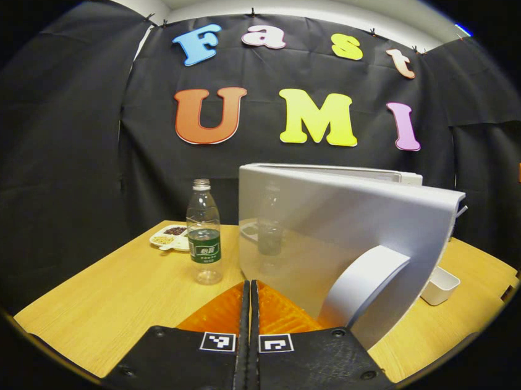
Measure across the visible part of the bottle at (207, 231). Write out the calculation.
True size: about 5.9 cm
Opposite edges: (186, 232), (220, 231)
Size in pixels = sqrt((220 - 186)^2 + (232 - 231)^2) = 34 px
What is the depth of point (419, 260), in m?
0.082
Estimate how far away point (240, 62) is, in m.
0.689
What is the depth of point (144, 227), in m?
0.734
